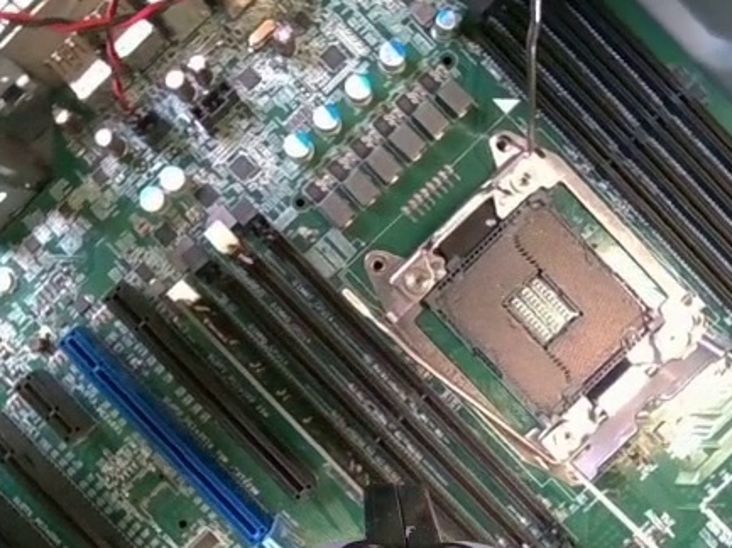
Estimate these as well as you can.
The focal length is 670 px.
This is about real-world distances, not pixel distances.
From the point at [533, 65] to the point at [36, 85] it is 14 centimetres.
Between the point at [648, 332] and the point at [387, 520], the more distant from the lens is the point at [648, 332].
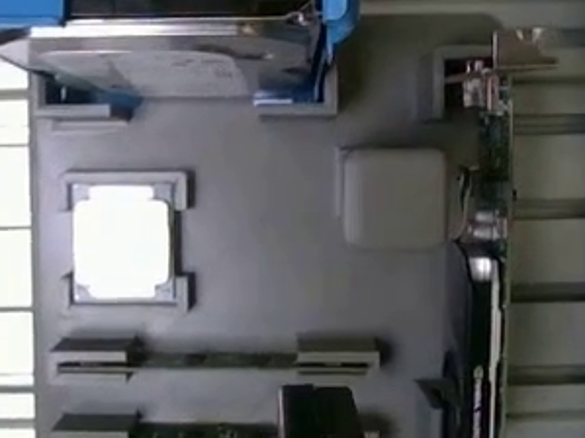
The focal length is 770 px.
From the point at [484, 309] to the point at [32, 118] it is 22 centimetres.
Between the point at [18, 128] and the point at [484, 309], the more distant from the lens is the point at [18, 128].
